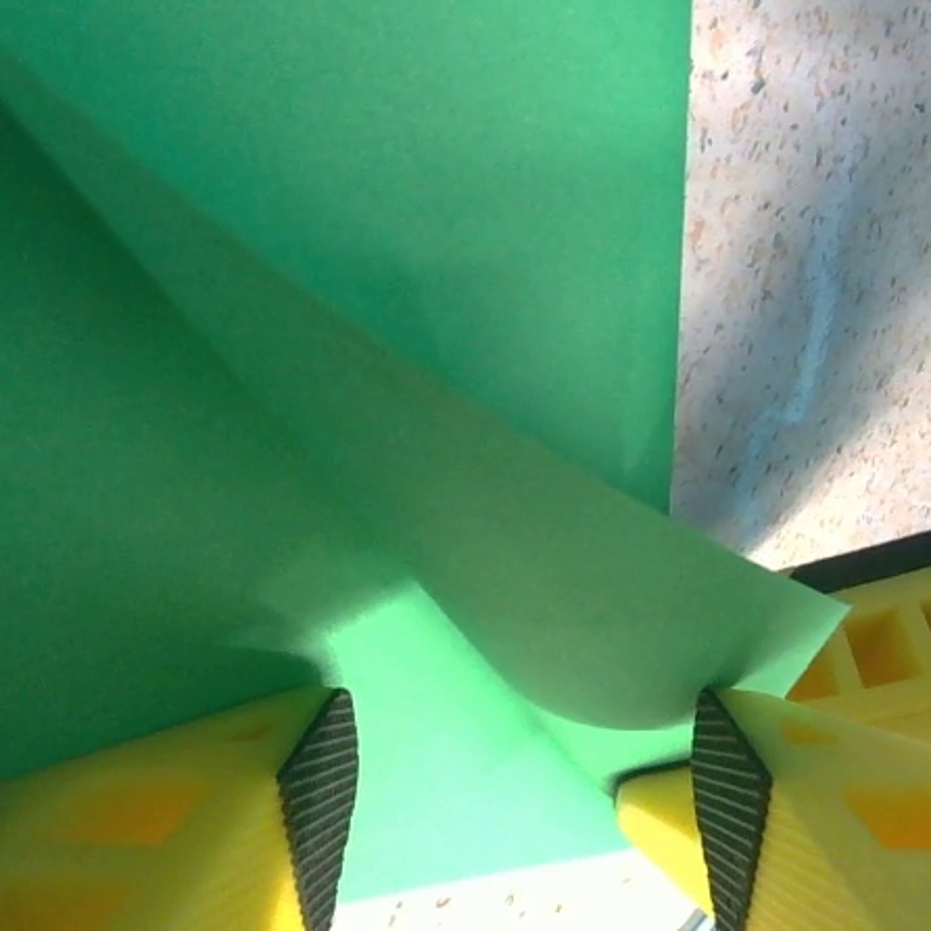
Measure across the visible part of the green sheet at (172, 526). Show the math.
Actual span ≈ 4.8 cm
Edge pixels: (2, 774), (323, 307)
Apparent span = √((323 - 2)² + (774 - 307)²) = 567 px
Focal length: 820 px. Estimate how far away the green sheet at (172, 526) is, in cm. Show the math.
Distance = focal length · actual span / apparent span = 820 · 4.8 / 567 = 6.9 cm
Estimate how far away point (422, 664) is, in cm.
10.4
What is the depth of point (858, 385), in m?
0.187
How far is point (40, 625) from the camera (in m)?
0.066
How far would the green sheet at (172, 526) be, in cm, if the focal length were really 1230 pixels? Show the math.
Distance = focal length · actual span / apparent span = 1230 · 4.8 / 567 = 10.4 cm
